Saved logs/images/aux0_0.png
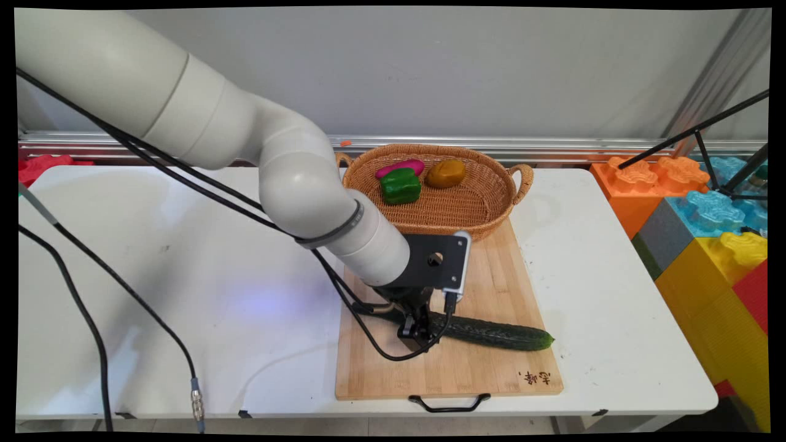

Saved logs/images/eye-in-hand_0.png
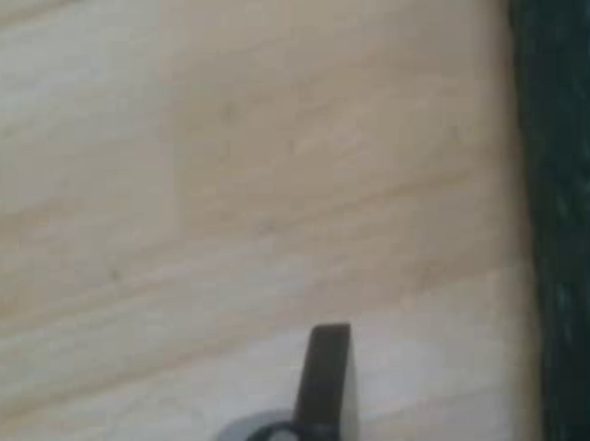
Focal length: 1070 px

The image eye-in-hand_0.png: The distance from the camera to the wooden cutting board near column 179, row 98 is 257mm.
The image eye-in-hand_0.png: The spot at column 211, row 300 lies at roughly 250mm from the camera.
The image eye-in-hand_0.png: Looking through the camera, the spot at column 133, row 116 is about 260mm away.
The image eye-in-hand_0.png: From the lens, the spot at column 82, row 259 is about 261mm away.
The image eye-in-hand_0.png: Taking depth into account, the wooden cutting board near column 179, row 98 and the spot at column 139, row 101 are 10mm apart.
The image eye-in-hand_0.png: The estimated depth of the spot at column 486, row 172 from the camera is 231mm.
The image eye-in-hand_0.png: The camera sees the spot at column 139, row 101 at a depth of 260mm.
